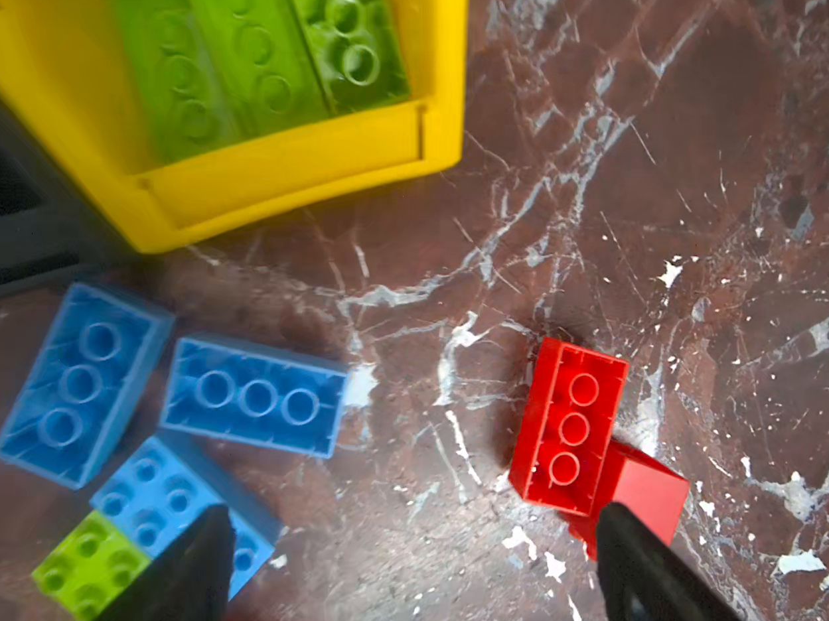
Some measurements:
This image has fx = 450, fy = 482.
Q1. What's the small red plastic brick at 575,393's width?
1) 4 centimeters 2) 7 centimeters
A1. 1

